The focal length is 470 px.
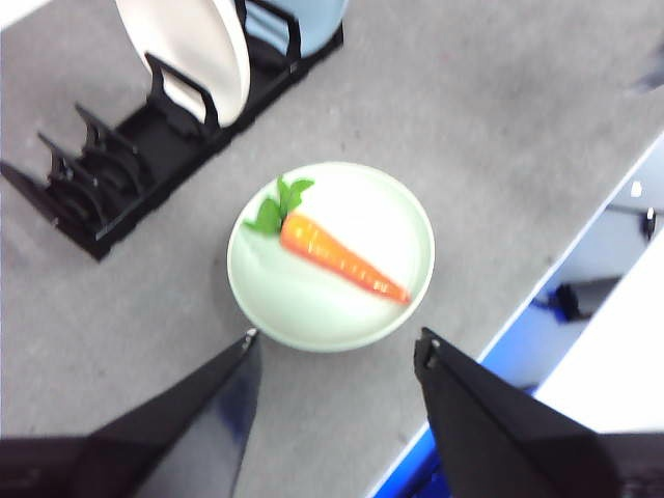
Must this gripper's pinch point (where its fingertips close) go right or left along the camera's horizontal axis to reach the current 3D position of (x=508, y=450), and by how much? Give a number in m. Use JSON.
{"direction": "right", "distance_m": 0.028}

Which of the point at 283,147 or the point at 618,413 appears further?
the point at 283,147

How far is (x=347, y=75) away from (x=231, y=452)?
1.822 ft

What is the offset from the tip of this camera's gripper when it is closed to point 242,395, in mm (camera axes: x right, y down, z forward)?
(-22, 7, -24)

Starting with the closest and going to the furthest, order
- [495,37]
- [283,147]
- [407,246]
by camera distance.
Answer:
[407,246] < [283,147] < [495,37]

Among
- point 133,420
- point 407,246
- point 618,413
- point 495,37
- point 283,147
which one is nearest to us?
point 133,420

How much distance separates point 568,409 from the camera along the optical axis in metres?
0.39

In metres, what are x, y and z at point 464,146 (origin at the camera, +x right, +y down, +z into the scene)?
(0.139, -0.116, 0.529)

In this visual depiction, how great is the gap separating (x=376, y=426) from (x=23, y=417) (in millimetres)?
322

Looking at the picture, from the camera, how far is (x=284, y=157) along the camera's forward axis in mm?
543

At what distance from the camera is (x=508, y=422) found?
0.08 m

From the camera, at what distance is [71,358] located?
1.489ft

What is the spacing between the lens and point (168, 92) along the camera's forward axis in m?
0.56

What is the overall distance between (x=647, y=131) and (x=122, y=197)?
0.58 metres

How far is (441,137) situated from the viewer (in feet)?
1.76

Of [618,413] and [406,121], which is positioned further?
[406,121]

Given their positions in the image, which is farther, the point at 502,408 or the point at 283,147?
the point at 283,147

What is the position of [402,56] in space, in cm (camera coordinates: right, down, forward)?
(7.9, -24.5, 59.9)

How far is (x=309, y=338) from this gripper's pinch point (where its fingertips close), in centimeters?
31.4

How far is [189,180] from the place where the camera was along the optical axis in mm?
539

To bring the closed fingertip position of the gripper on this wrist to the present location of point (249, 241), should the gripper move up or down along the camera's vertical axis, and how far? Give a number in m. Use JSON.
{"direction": "up", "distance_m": 0.036}

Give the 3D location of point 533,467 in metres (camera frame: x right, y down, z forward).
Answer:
(0.029, 0.032, 0.070)

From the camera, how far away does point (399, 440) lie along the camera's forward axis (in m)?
0.40

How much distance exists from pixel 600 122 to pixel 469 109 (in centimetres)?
14.3

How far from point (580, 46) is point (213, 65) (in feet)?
1.45

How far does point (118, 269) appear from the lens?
19.43 inches

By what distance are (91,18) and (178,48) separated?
0.25 metres
